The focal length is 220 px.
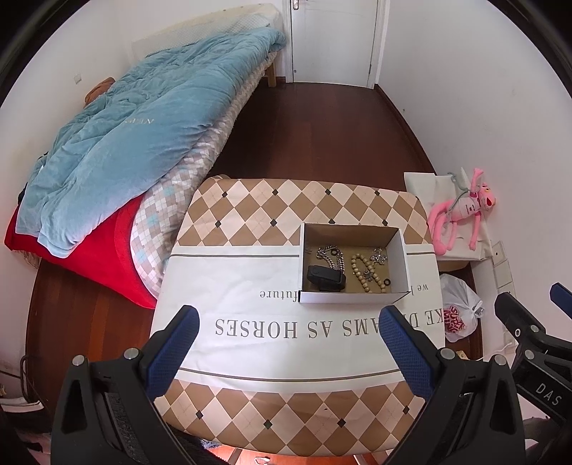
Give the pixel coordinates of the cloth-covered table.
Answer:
(250, 315)

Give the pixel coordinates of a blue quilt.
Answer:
(136, 143)

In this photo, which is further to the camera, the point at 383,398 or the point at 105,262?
the point at 105,262

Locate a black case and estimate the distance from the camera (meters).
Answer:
[325, 278], 0.340 meters

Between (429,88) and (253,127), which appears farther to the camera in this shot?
(253,127)

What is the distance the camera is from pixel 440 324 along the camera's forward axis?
33.2 cm

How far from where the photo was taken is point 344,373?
1.012 feet

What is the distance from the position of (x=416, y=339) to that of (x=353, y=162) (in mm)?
1285

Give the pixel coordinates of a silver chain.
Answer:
[331, 256]

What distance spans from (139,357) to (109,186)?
1.617 ft

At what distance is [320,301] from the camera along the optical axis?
362mm

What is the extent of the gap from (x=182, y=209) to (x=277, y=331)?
1.262ft

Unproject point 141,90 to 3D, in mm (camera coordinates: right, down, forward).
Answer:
(-804, -840, 787)

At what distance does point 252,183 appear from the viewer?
51.3cm

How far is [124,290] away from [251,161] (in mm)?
979

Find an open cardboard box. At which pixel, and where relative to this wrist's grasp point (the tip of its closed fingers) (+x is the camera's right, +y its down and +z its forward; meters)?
[400,258], offset (0.199, -0.008, 0.215)

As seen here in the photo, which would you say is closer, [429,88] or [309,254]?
[309,254]

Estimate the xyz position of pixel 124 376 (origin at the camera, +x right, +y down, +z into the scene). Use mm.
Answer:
(-56, 47, 49)

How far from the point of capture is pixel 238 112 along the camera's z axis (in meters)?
0.804

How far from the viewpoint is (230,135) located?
4.522 feet

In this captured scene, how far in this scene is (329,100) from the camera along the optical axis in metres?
1.635

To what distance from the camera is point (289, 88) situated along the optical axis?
5.869ft
